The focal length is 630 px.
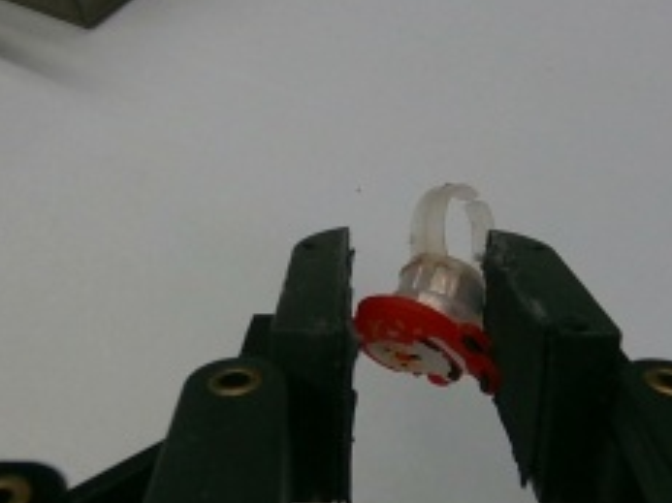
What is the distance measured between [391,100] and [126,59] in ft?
0.432

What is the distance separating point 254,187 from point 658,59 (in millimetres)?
188

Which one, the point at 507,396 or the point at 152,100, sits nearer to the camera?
the point at 507,396

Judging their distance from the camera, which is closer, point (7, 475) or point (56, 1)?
point (7, 475)

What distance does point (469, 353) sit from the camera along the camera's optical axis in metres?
0.087

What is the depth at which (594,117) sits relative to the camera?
25.5 cm

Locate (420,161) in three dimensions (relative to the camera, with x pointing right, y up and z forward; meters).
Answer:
(0.034, 0.036, 0.250)

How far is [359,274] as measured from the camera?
21.9cm

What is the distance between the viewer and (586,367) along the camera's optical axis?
0.072m

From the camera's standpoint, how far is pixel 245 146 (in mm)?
263

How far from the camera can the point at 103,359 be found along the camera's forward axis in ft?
0.687

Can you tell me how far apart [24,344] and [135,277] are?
4.1 cm

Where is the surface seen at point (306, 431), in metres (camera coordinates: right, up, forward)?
(-0.003, -0.021, 0.076)

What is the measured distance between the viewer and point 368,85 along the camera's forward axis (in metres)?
0.280

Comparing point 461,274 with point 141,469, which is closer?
point 141,469

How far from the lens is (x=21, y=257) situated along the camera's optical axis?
238 millimetres

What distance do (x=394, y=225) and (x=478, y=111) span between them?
7.1 cm

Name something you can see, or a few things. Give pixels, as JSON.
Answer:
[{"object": "small toy ring", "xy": [429, 312]}]
